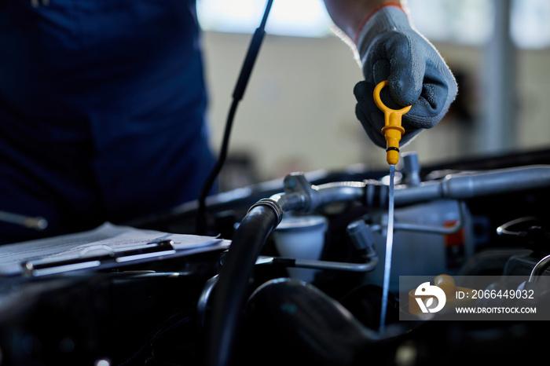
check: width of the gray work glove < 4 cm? nope
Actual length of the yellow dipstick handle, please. ~7.6 cm
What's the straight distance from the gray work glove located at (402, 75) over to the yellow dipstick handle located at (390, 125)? ~4.7 cm
